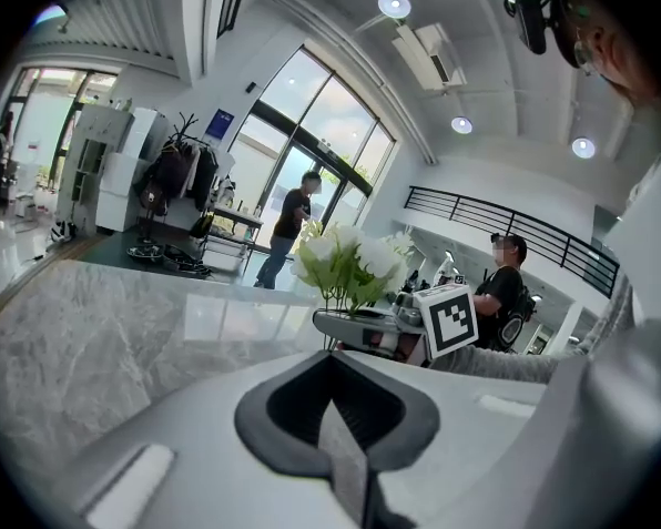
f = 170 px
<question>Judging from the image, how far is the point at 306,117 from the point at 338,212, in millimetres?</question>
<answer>2264 mm.</answer>
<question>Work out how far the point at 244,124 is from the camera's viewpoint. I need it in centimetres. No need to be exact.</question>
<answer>227 cm.</answer>
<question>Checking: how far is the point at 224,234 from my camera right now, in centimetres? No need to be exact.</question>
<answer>217 cm.</answer>
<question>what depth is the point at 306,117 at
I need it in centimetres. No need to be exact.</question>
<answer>275 cm.</answer>
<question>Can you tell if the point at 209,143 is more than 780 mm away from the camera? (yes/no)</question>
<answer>Yes.</answer>
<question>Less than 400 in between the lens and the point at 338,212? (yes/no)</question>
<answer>Yes.</answer>
